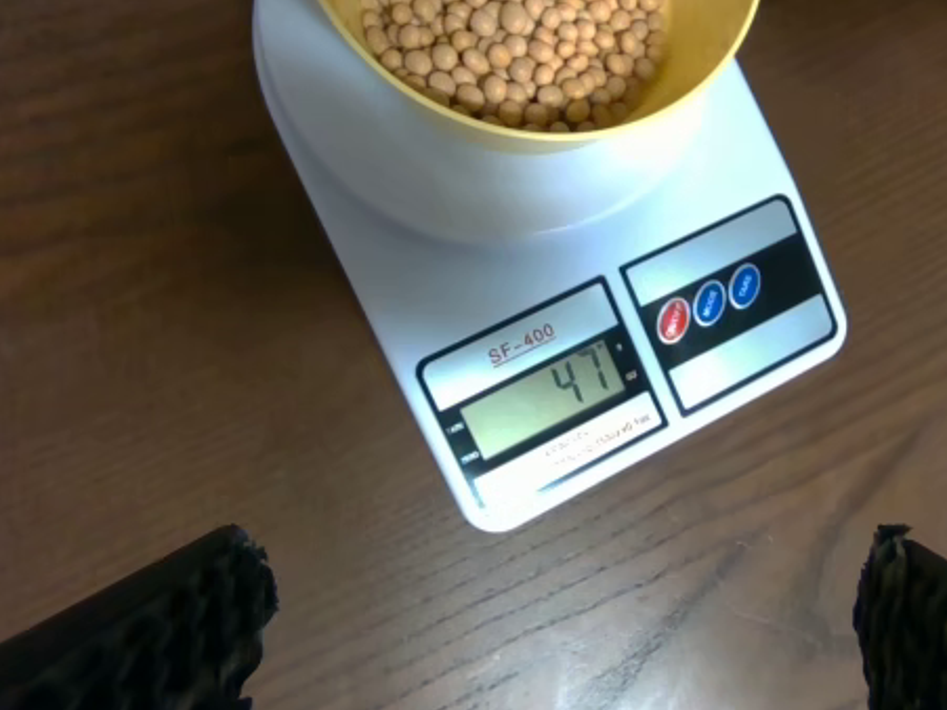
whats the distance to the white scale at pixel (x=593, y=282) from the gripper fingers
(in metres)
0.140 metres
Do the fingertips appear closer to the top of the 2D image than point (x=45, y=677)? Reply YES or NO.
YES
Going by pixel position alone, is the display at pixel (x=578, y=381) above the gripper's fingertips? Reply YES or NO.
YES
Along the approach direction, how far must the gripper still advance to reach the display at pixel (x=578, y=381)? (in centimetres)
12.6 centimetres
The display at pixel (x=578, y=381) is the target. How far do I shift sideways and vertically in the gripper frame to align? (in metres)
0.002 metres right and 0.041 metres down
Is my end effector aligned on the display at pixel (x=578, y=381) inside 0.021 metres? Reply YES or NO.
NO
